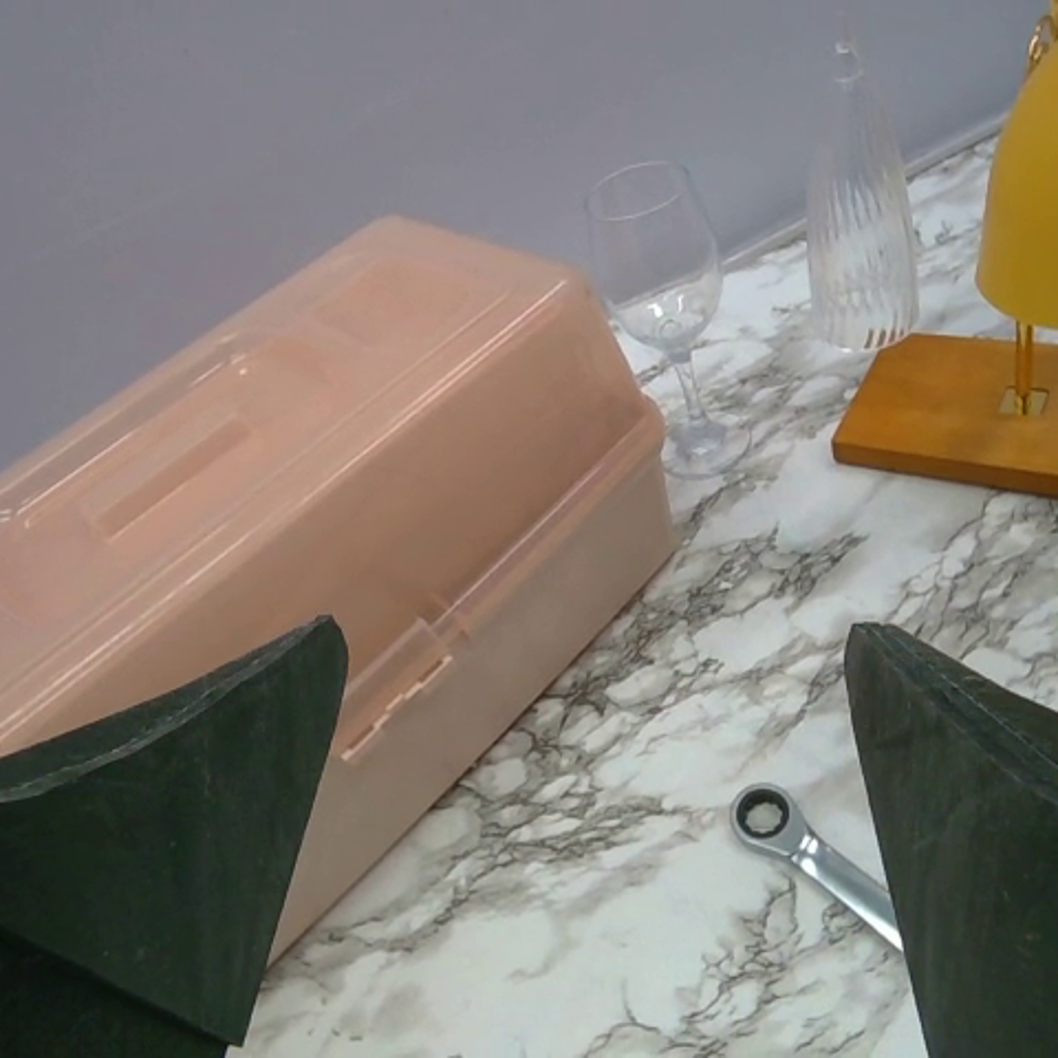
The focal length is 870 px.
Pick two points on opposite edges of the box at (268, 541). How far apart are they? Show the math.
True size ~ 26.5 cm
Endpoints: (121, 395), (480, 753)
Size in pixels = sqrt((480 - 121)**2 + (753 - 395)**2) = 507 px
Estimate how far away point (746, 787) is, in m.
0.444
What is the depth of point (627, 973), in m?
0.399
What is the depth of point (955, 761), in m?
0.101
